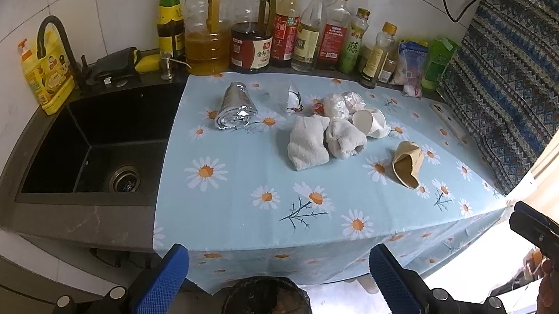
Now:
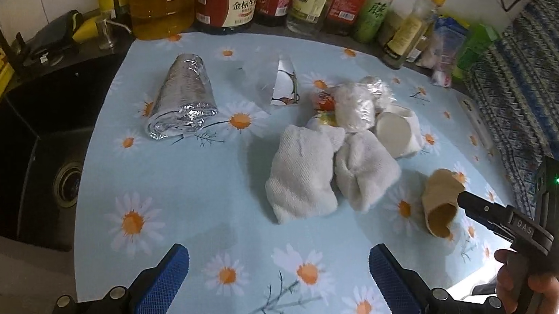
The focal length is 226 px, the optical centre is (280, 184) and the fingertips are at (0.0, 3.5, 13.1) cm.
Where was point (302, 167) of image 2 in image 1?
[306, 133]
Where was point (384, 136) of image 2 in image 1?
[357, 124]
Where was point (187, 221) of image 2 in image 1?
[241, 169]
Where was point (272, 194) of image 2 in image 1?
[291, 150]
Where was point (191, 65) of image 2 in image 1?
[240, 87]
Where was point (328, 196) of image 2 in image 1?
[322, 149]
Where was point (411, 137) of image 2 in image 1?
[373, 121]
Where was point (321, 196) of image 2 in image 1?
[318, 148]
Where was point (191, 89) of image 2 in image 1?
[242, 99]
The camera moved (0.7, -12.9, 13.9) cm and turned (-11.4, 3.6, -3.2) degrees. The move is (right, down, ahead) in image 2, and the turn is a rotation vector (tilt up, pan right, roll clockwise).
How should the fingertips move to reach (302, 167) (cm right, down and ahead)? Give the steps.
Match in image 1: (306, 133)
Lens distortion: small
With the camera's turn undone = (306, 133) rotated by (11.4, -3.6, 3.2) degrees = (297, 85)
Disparity in y = 85 - 167 = -82 px
Pixels from centre = 85 - 184 = -99 px
Depth = (focal length × move down - pixels from centre × move ahead) / disparity = (226 × (-12.9) - (-99) × 13.9) / (-82) = (-2915.4 - (-1376.1)) / (-82) = -1539.3 / (-82) = 18.8 cm
Right of the camera = (x - centre x) × depth / focal length = (302 - 280) × 18.8 / 226 = 1.8 cm
Down from the camera = (y - centre y) × depth / focal length = (167 - 184) × 18.8 / 226 = -1.4 cm
Offset = (right, down, depth) - fingertips = (1.8, -1.4, 18.8) - (0.0, 3.5, 13.1) = (1.8, -4.9, 5.7) cm
Between the fingers? no
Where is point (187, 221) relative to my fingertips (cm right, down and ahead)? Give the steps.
Match in image 1: (241, 169)
Lens distortion: small
With the camera's turn undone = (241, 169) rotated by (11.4, -3.6, 3.2) degrees = (227, 119)
Disparity in y = 119 - 221 = -102 px
Pixels from centre = 119 - 184 = -65 px
Depth = (focal length × move down - pixels from centre × move ahead) / disparity = (226 × (-12.9) - (-65) × 13.9) / (-102) = (-2915.4 - (-903.5)) / (-102) = -2011.9 / (-102) = 19.7 cm
Right of the camera ≈ -8.8 cm
Down from the camera ≈ 3.5 cm
Offset = (right, down, depth) - fingertips = (-8.8, 3.5, 19.7) - (0.0, 3.5, 13.1) = (-8.8, 0.0, 6.6) cm
Between the fingers? no
